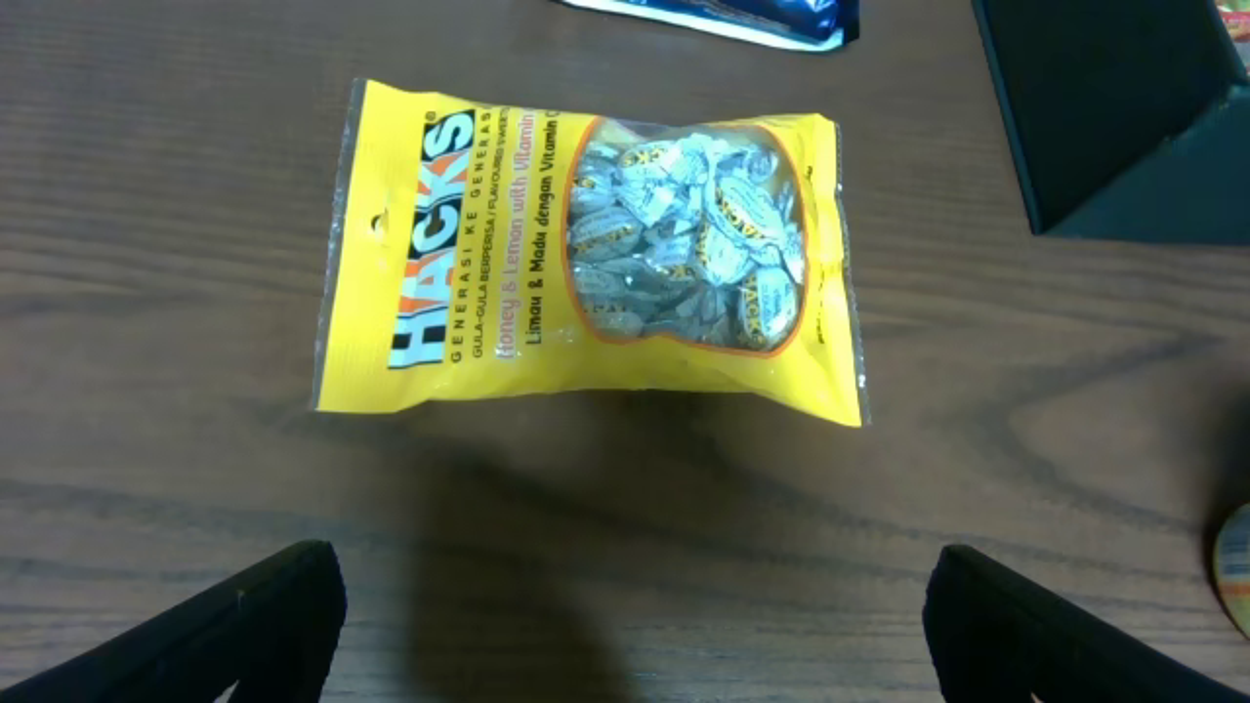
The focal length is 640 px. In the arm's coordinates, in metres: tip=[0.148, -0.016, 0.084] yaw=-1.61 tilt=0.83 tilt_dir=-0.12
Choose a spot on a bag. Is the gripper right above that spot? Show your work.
Bag: at (575, 252)
Spot straight below the gripper: (594, 586)
Gap right in the picture ≈ -0.011 m
Gap up in the picture ≈ 0.091 m
Picture right, in the arm's axes = (cos(yaw), sin(yaw)) = (cos(-1.61), sin(-1.61)) = (-0.039, -0.999)
Picture up, in the arm's axes = (-sin(yaw), cos(yaw)) = (0.999, -0.039)
Move = gap right × picture right + gap up × picture up = -0.011 × (-0.039, -0.999) + 0.091 × (0.999, -0.039) = (0.091, 0.007) m
Goal = tip + move = (0.148, -0.016) + (0.091, 0.007) = (0.239, -0.009) m
Length of the move = √(0.091² + 0.007²) = 0.091 m
Lined up (within 0.02 m)? 0.091 ≥ 0.02, so no
